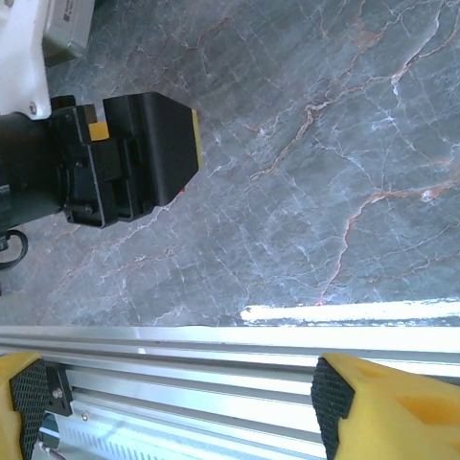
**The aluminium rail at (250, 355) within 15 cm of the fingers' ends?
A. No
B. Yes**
A.

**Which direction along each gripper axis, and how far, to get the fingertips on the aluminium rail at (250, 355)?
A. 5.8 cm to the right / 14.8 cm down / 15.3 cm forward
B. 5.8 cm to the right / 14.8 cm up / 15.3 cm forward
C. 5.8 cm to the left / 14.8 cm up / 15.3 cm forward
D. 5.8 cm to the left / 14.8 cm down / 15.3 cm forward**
A.

